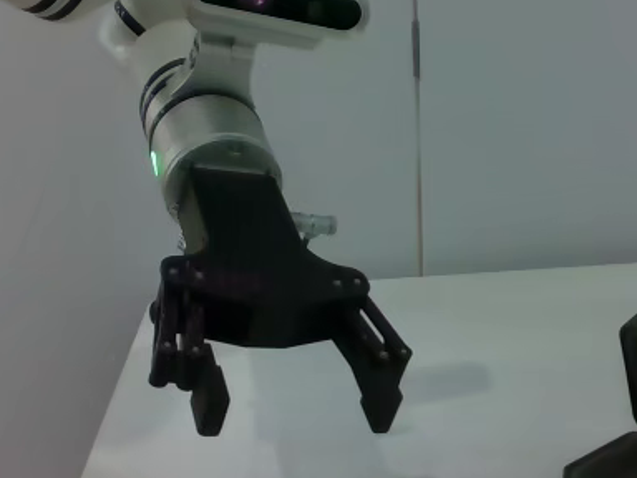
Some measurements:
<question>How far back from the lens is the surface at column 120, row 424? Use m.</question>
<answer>About 0.55 meters from the camera.</answer>
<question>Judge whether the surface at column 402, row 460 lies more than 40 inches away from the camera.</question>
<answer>no</answer>
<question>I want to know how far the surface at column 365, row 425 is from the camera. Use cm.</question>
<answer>Its depth is about 54 centimeters.</answer>
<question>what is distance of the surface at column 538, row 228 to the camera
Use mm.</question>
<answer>Maybe 795 millimeters.</answer>
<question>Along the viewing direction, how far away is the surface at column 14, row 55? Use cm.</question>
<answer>About 72 centimeters from the camera.</answer>
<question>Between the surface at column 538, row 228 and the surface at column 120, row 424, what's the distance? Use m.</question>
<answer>Roughly 0.39 meters.</answer>
